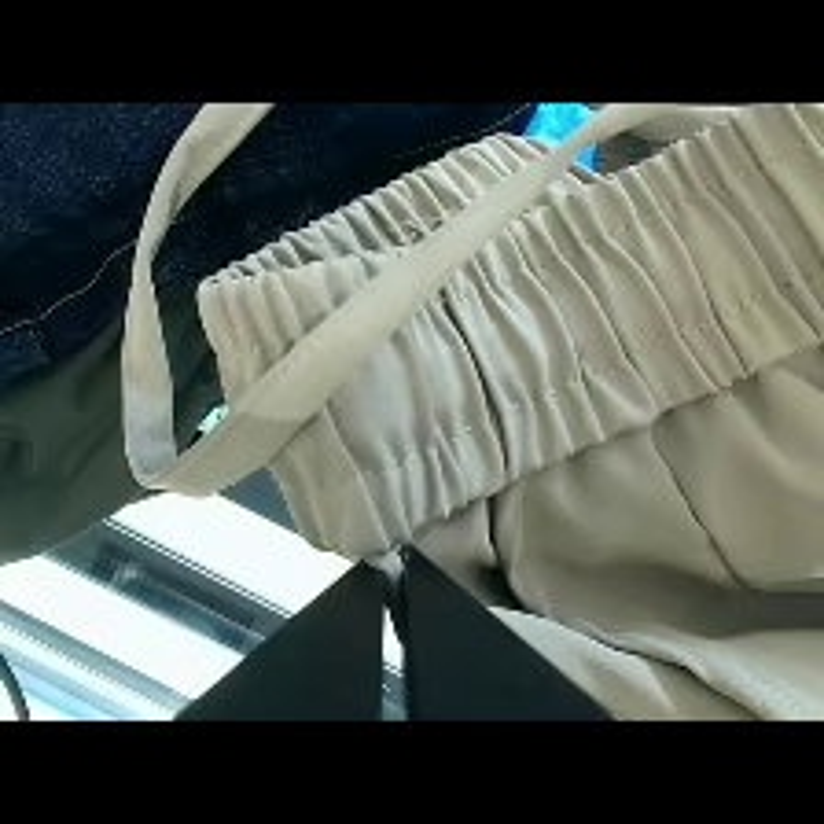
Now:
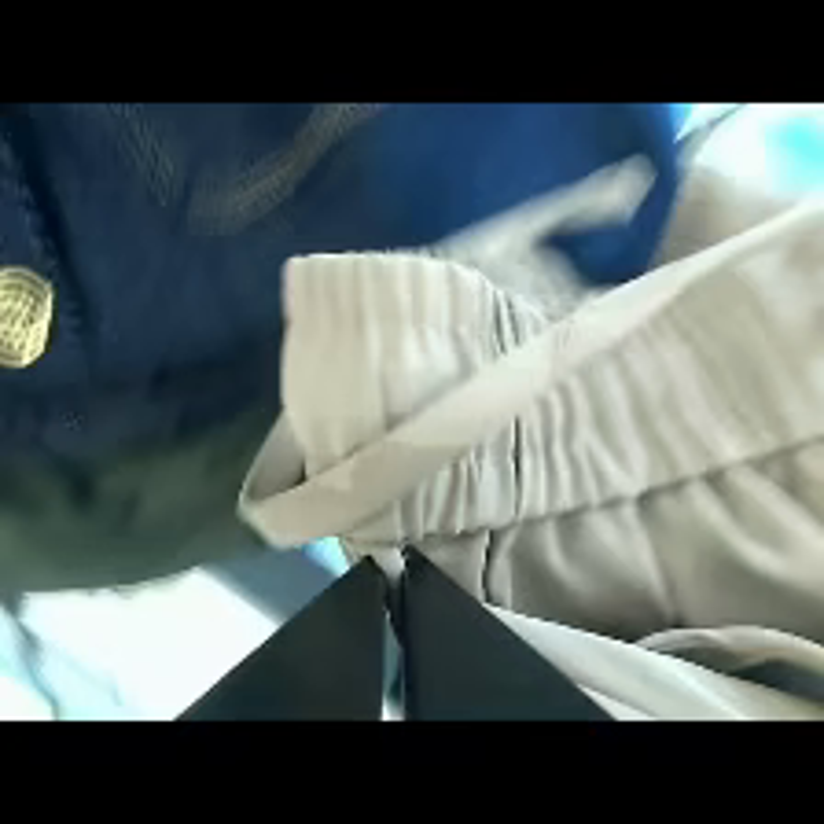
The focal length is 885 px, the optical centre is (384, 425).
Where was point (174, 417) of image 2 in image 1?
[38, 344]
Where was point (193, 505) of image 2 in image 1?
[78, 437]
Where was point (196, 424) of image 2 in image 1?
[62, 348]
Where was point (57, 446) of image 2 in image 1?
out of view
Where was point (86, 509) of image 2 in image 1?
out of view
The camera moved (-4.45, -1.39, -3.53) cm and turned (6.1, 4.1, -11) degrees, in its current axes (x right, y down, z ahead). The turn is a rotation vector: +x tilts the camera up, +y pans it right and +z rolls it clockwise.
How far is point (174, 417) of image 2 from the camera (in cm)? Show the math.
In image 1: (38, 344)
Lens distortion: small
Corrected for the turn = (38, 344) rotated by (-6.1, -4.1, 11) degrees = (-20, 365)
Shift in x = -20 − 174 = -194 px
Pixels from centre = -20 − 384 = -404 px
Depth = (focal length × move right − pixels from centre × move ahead) / shift = (885 × (-4.45) − (-404) × (-3.53)) / (-194) = (-3938.25 − 1426.12) / (-194) = -5364.37 / (-194) = 27.7 cm
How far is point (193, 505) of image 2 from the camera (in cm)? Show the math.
In image 1: (78, 437)
Lens distortion: small
Corrected for the turn = (78, 437) rotated by (-6.1, -4.1, 11) degrees = (-1, 466)
Shift in x = -1 − 193 = -194 px
Pixels from centre = -1 − 384 = -385 px
Depth = (focal length × move right − pixels from centre × move ahead) / shift = (885 × (-4.45) − (-385) × (-3.53)) / (-194) = (-3938.25 − 1359.05) / (-194) = -5297.3 / (-194) = 27.3 cm
